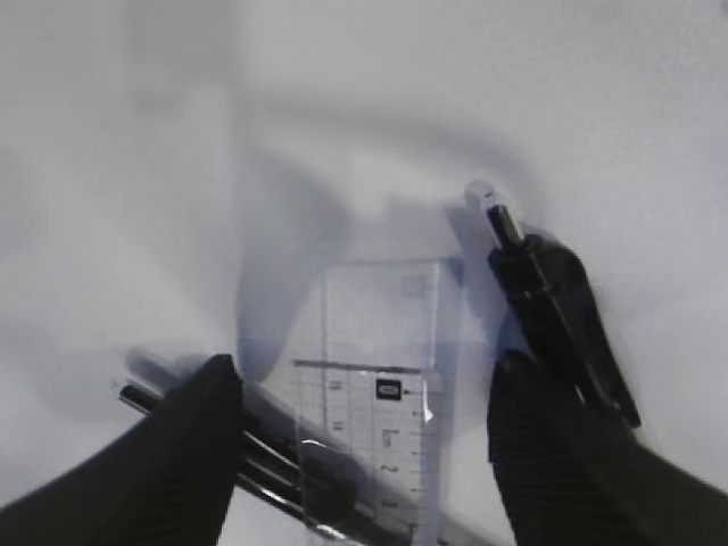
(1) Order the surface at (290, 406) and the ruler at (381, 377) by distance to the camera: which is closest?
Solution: the ruler at (381, 377)
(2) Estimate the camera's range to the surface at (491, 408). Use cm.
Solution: 11.6 centimeters
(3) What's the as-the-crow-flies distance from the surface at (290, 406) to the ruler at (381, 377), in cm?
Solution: 3.5 centimeters
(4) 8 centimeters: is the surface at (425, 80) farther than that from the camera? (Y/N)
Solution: Y
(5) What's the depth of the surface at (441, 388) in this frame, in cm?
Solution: 12.7 centimeters
